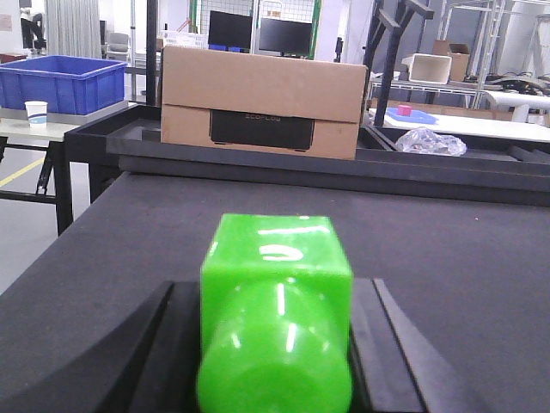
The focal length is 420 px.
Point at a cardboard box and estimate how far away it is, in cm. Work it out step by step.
Pixel: (262, 103)
Endpoints: (163, 94), (361, 113)
Span in the image = √((361 - 163)² + (113 - 94)²) = 199 px
True span ≈ 44.7 cm
Depth = focal length · true span / span in the image = 420 · 44.7 / 199 = 94.3 cm
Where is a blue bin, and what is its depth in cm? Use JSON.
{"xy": [60, 82], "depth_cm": 144.9}
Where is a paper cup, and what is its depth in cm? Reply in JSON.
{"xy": [37, 113], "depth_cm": 139.5}
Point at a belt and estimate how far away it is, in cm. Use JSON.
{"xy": [464, 259], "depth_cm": 73.8}
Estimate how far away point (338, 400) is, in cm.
7.5
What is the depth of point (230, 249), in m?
0.097
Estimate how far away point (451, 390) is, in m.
0.074
